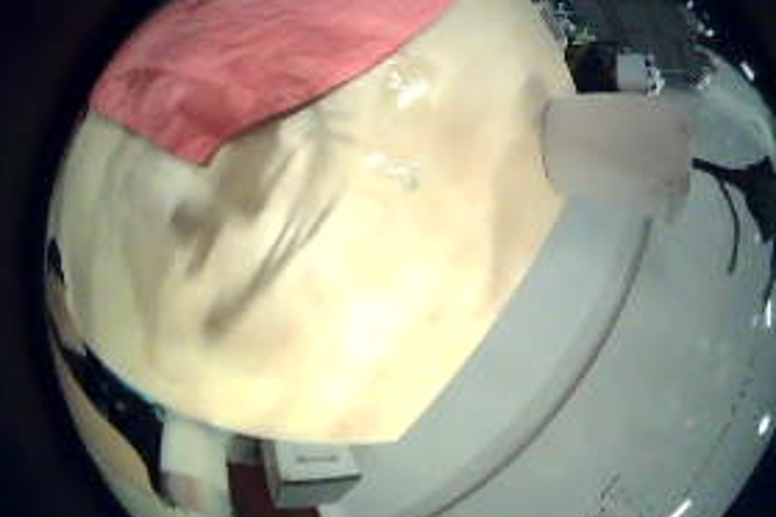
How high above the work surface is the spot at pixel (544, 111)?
Its height is 0.0 cm.
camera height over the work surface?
The camera is at 16.8 cm.
